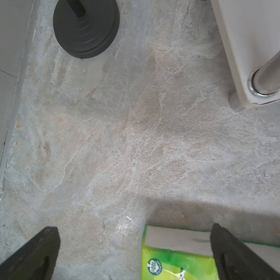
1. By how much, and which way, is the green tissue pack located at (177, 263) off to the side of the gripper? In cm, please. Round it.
4 centimetres right.
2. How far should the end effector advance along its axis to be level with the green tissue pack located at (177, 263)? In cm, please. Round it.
4 centimetres.
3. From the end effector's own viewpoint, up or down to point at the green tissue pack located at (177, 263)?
Down.
